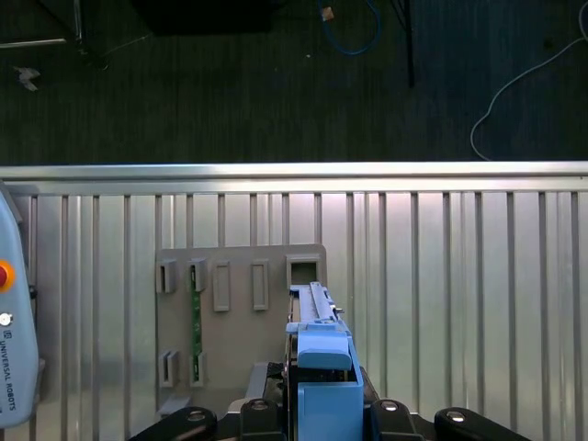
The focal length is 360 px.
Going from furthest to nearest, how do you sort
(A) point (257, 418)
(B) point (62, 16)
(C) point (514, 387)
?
(B) point (62, 16)
(C) point (514, 387)
(A) point (257, 418)

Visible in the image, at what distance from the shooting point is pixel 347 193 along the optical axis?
0.450m

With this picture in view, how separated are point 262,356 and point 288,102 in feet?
3.406

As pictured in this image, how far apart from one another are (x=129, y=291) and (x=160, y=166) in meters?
0.160

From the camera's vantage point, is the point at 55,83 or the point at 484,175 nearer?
the point at 484,175

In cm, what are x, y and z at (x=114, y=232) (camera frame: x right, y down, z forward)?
(-22.5, 1.0, 45.1)

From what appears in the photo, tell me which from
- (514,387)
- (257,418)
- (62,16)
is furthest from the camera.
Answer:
(62,16)

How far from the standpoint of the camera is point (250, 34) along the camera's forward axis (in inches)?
51.03

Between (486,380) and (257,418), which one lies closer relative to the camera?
(257,418)

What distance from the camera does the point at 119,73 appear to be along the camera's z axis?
50.93 inches

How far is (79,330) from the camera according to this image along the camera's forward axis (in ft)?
1.477

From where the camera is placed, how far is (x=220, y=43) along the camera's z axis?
1.296 m

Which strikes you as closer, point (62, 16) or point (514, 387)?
point (514, 387)

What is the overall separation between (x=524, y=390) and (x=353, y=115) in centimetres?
103.4

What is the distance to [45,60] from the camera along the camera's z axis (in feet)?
4.254

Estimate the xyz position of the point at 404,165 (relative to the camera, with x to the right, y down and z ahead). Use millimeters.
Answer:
(136, -73, 448)

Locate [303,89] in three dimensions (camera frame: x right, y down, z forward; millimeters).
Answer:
(33, -482, 1290)

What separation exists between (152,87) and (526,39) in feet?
4.449

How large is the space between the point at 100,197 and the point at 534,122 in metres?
1.416

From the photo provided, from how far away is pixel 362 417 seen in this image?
0.362ft

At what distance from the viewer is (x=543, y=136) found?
1.281 meters

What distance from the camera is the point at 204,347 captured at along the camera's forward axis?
435 millimetres

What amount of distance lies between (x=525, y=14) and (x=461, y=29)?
0.237 metres
